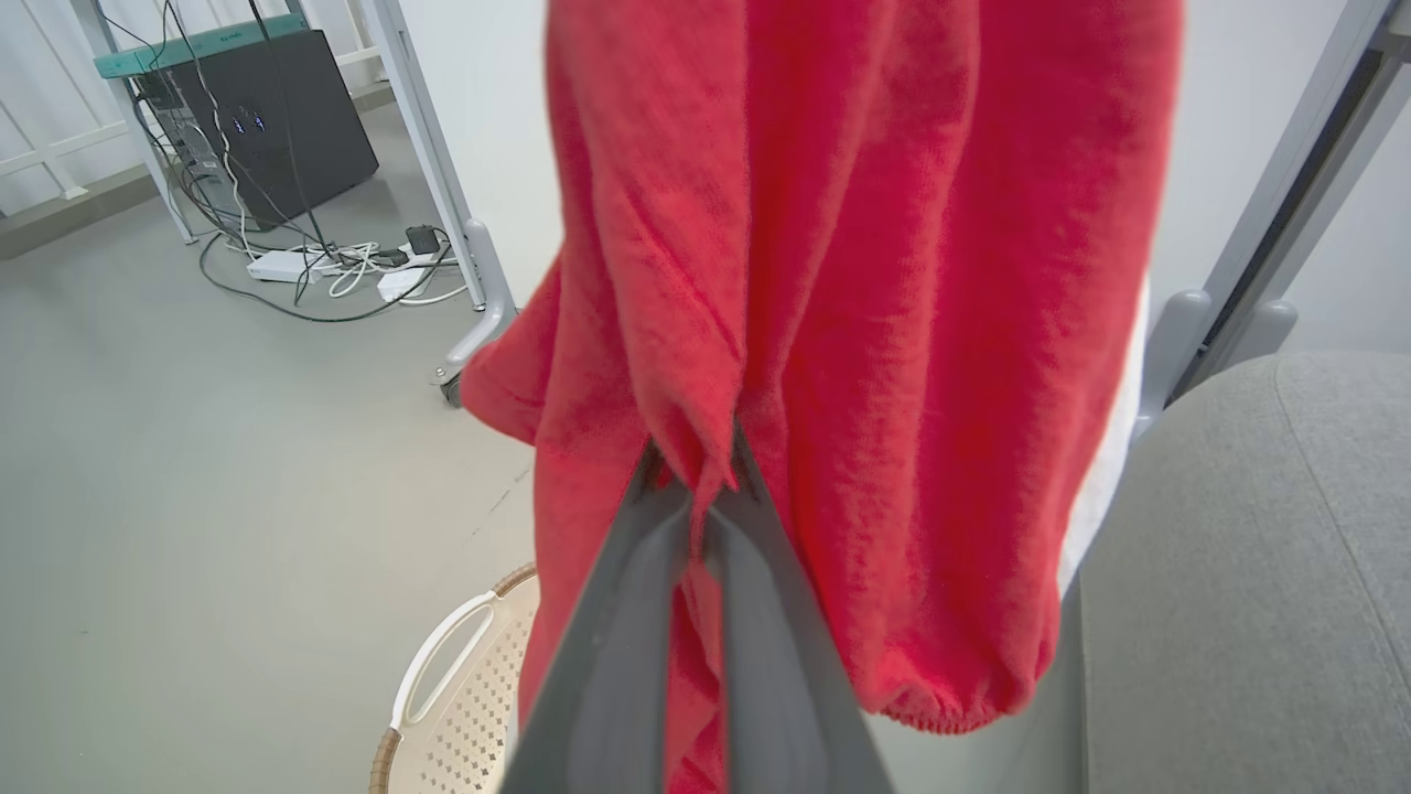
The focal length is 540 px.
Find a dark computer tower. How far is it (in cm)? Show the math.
Pixel: (335, 158)
Edges: (182, 161), (346, 91)
Size in the image = sqrt((346 - 182)**2 + (161 - 91)**2) = 178 px
Physical size ~ 54.3 cm
Depth = focal length * physical size / size in the image = 540 * 54.3 / 178 = 164.7 cm
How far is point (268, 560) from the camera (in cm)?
68.8
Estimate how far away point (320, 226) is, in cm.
165.2
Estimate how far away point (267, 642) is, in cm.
60.2
